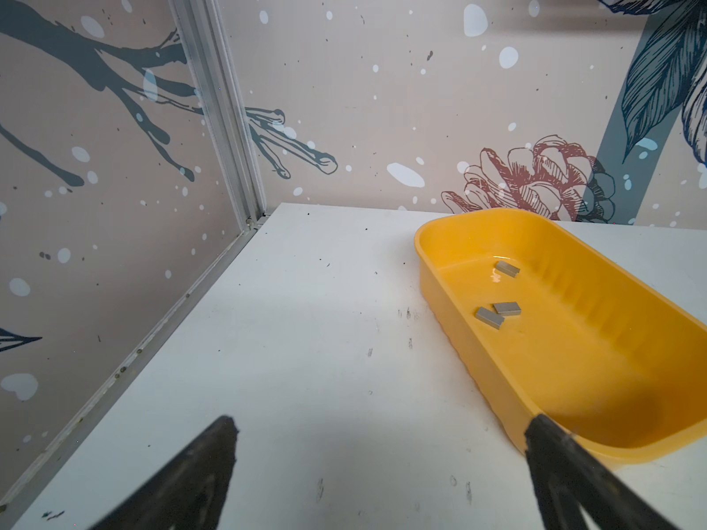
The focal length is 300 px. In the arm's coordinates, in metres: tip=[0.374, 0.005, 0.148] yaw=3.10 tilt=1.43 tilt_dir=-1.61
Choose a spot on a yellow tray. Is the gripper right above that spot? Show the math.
Yellow tray: at (604, 357)
Going straight down, the gripper lands: below the image
Gap right in the image: about 0.205 m
Gap up in the image: about 0.125 m
Image right, in the arm's axes = (cos(yaw), sin(yaw)) = (cos(3.10), sin(3.10)) = (-0.999, 0.042)
Image up, in the arm's axes = (-sin(yaw), cos(yaw)) = (-0.042, -0.999)
Move = gap right * image right + gap up * image up = 0.205 * (-0.999, 0.042) + 0.125 * (-0.042, -0.999) = (-0.210, -0.116) m
New position = tip + move = (0.374, 0.005) + (-0.210, -0.116) = (0.164, -0.111) m
Distance to move = sqrt((-0.210)^2 + (-0.116)^2) = 0.240 m
Lined up (within 0.02 m)? 0.240 >= 0.02, so no
